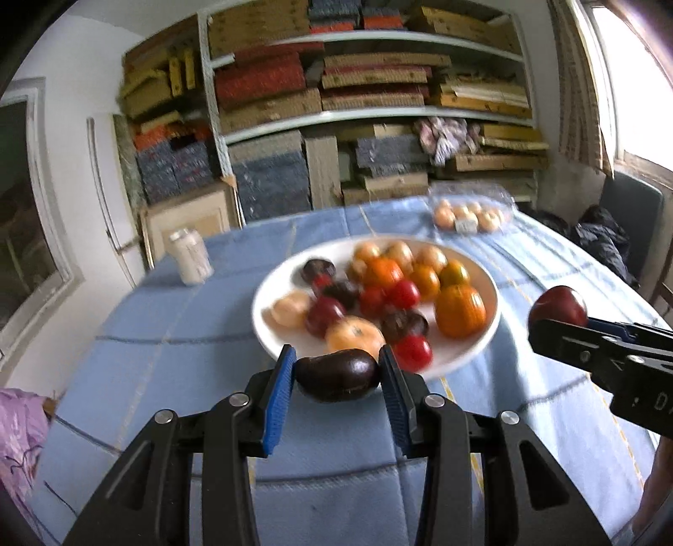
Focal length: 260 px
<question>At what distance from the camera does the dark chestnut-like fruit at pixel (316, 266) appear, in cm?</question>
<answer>33.1 cm</answer>
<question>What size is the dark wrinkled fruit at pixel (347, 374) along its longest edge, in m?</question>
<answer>0.036 m</answer>
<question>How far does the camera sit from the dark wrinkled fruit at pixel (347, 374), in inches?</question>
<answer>4.3 in</answer>
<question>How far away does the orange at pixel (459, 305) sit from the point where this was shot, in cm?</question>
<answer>20.5 cm</answer>
